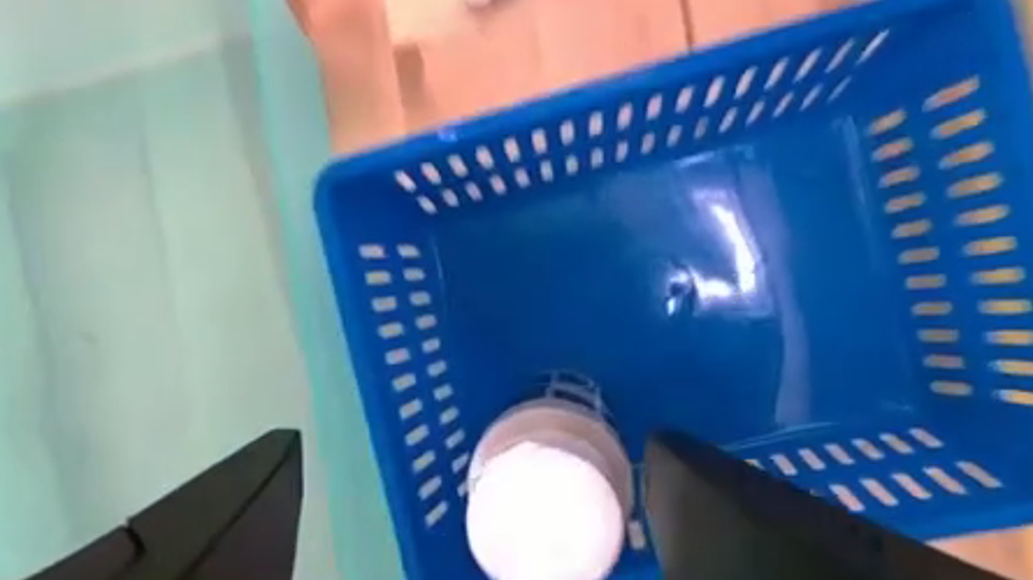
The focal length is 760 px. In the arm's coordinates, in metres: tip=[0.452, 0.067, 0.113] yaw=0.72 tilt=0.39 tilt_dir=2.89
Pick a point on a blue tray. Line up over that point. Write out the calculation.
Blue tray: at (867, 205)
Going straight down, the gripper lands at: (500, 427)
Gap right in the picture ≈ 0.091 m
Gap up in the picture ≈ 0.049 m
Picture right, in the arm's axes = (cos(yaw), sin(yaw)) = (cos(0.72), sin(0.72)) = (0.752, 0.659)
Picture up, in the arm's axes = (-sin(yaw), cos(yaw)) = (-0.659, 0.752)
Move = gap right · picture right + gap up · picture up = 0.091 · (0.752, 0.659) + 0.049 · (-0.659, 0.752) = (0.036, 0.097) m
Target = tip + move = (0.452, 0.067) + (0.036, 0.097) = (0.488, 0.164) m
Distance to move = √(0.036² + 0.097²) = 0.103 m
Lined up before moving (within 0.02 m)? 0.103 ≥ 0.02, so no
